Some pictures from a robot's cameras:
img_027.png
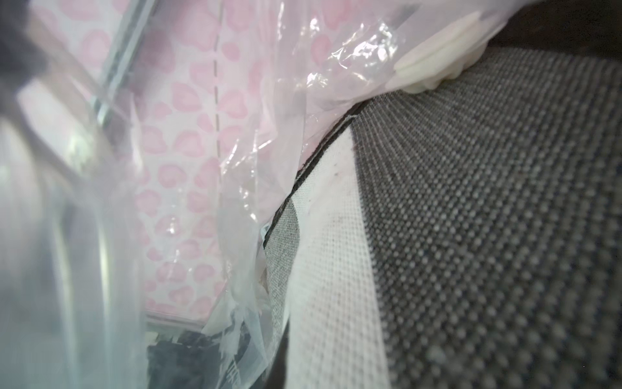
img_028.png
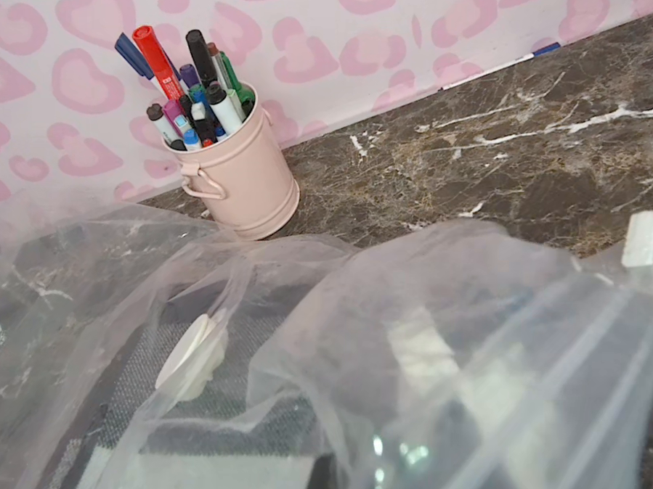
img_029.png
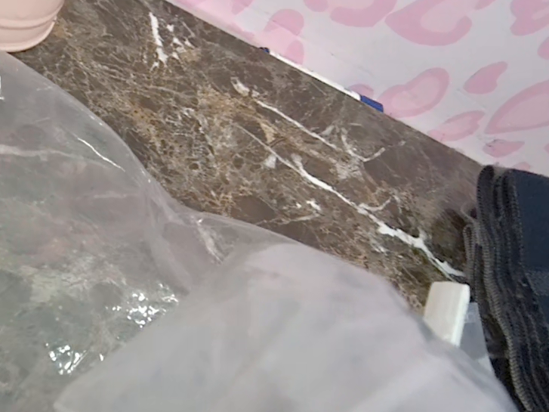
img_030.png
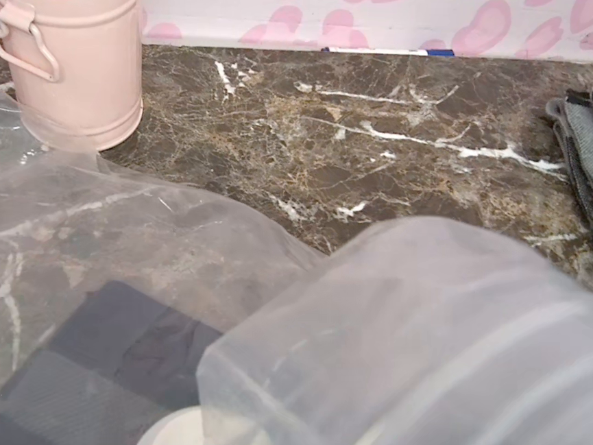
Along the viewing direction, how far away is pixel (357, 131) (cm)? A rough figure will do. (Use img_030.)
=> 40 cm
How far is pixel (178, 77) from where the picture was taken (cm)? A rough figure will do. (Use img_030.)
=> 38 cm
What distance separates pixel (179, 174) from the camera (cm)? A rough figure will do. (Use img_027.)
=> 51 cm
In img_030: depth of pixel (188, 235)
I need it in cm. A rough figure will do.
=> 30 cm
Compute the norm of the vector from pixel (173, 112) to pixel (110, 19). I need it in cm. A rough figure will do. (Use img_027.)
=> 16 cm
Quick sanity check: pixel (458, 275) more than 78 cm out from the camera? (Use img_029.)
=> Nope
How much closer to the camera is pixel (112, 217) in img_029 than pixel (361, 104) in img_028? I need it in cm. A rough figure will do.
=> 32 cm
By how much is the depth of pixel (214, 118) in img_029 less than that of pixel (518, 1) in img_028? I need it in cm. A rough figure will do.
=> 17 cm
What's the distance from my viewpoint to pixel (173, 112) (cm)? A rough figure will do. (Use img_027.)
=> 46 cm
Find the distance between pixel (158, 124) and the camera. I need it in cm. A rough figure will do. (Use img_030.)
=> 34 cm
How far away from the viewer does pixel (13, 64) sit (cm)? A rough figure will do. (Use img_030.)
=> 26 cm
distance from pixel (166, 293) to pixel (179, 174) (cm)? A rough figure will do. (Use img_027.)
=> 33 cm
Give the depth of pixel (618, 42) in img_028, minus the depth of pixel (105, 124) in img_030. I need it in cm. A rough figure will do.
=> 19 cm
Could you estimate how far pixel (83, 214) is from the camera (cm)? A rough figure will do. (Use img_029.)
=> 23 cm
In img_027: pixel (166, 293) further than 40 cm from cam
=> Yep
